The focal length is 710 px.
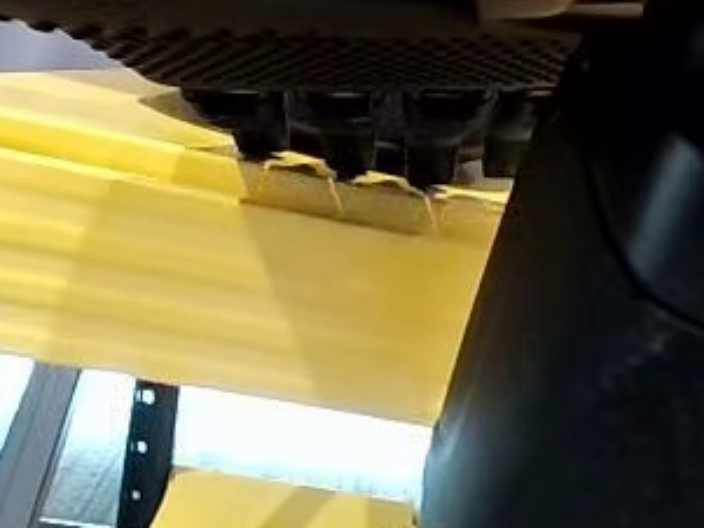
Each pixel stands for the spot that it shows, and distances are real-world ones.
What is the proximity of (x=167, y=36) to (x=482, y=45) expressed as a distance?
3.1cm

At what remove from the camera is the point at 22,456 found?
1.462ft

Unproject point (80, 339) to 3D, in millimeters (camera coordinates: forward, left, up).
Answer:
(171, 62, -17)

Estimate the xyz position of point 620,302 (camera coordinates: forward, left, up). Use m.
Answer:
(0.067, -0.026, -0.004)

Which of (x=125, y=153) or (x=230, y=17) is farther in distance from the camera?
(x=125, y=153)

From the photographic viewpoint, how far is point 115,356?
17.1 cm

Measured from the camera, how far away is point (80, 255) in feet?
0.536

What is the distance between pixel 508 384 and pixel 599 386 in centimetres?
1.1

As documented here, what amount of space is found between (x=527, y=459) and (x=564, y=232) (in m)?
0.025

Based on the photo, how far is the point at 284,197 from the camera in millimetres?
157

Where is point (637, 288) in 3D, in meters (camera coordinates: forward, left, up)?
(0.065, -0.027, -0.002)

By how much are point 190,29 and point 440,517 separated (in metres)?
0.064

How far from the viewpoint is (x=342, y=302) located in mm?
159

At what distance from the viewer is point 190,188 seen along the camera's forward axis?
6.26 inches

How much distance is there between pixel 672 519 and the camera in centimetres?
7.0

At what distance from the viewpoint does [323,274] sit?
15.8 centimetres

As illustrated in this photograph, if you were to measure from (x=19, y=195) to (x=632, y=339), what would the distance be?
13.8cm

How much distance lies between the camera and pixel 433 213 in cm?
14.5

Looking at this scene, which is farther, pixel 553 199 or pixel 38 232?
pixel 38 232

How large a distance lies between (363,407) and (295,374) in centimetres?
1.7

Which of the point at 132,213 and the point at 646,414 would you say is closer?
the point at 646,414
